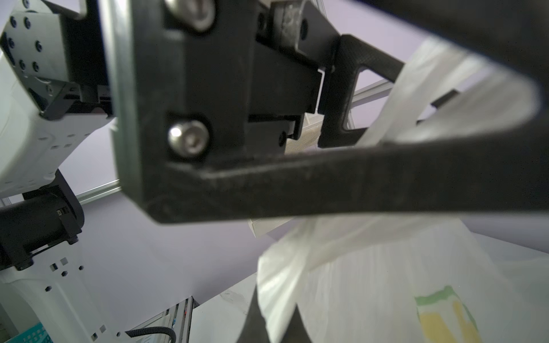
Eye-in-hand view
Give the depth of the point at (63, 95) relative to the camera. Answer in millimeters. 133 millimeters
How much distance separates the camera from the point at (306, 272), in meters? 0.087 meters
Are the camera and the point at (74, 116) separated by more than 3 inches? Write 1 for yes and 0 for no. 1
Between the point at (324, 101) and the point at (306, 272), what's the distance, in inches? 4.0 inches
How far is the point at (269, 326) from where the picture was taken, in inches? 2.4 inches
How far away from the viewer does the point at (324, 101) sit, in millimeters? 133 millimeters
